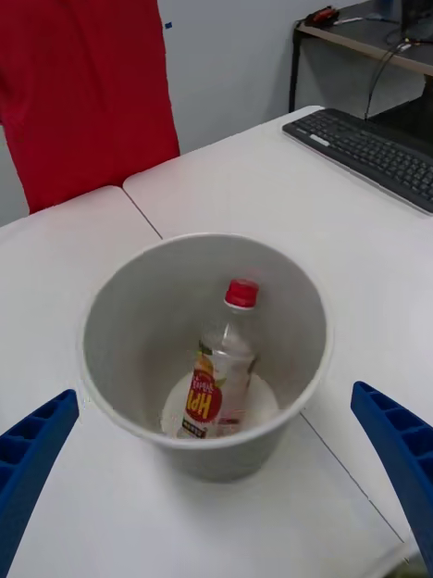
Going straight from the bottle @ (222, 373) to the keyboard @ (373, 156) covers 66.4 cm.
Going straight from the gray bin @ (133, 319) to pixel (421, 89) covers 295.4 cm.
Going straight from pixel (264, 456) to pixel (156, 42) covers 73.5 cm.
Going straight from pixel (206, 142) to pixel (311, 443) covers 183.5 cm.
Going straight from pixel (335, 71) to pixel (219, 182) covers 176.4 cm.
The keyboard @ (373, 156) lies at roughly 79.5 cm from the camera.
